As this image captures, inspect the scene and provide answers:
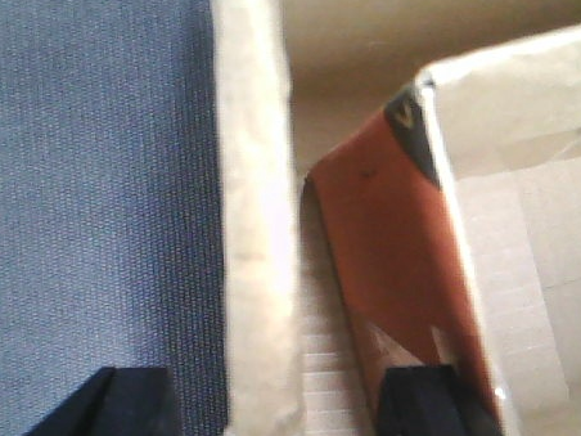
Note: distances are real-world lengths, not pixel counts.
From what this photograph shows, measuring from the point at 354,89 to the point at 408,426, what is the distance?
0.208 meters

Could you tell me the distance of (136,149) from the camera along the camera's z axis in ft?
0.889

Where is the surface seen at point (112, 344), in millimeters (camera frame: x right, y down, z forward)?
(-76, 54, 268)

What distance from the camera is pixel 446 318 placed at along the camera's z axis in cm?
11.5

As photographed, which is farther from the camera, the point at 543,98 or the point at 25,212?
the point at 25,212

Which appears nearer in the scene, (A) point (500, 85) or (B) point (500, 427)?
(B) point (500, 427)

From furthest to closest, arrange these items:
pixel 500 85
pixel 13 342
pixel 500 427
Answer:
1. pixel 13 342
2. pixel 500 85
3. pixel 500 427

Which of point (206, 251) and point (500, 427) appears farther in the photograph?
point (206, 251)

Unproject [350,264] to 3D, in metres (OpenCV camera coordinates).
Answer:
(0.022, 0.017, 0.235)

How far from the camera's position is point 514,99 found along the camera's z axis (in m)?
0.132

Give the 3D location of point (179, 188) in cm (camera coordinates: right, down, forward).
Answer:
(-4.8, -1.3, 27.1)

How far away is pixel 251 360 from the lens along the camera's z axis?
8.2 cm

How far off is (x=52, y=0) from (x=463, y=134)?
0.204 meters

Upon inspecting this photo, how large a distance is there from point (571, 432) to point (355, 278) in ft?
0.420

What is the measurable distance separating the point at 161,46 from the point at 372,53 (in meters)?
0.091

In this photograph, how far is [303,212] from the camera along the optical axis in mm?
275

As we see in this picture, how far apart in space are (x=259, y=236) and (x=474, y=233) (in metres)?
0.211

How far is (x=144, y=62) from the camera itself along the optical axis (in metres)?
0.273

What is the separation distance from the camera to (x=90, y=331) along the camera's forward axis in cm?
26.7

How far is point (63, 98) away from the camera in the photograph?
0.886 ft

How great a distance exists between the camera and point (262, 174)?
8.2 cm

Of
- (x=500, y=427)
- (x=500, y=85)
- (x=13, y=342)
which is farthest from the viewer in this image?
(x=13, y=342)

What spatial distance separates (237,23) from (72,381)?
0.222 metres
